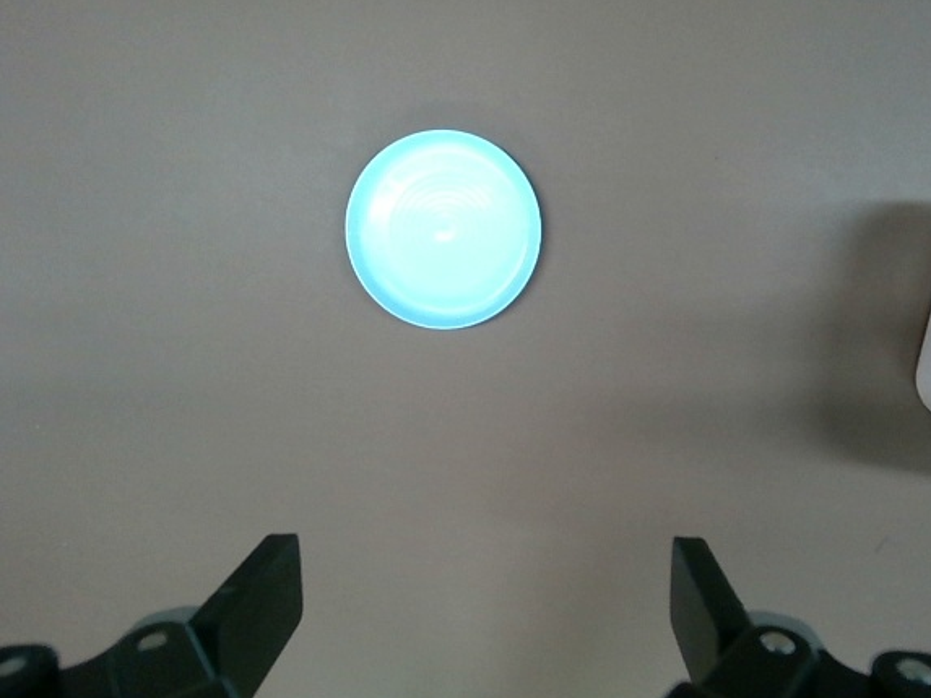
(1) How wide is the light blue plate, so I know how far to open the claw? Roughly is fine.
Solution: Around 7 inches, I'd say.
(2) camera to the light blue plate distance pls
Roughly is fine.
Solution: Approximately 23 inches.
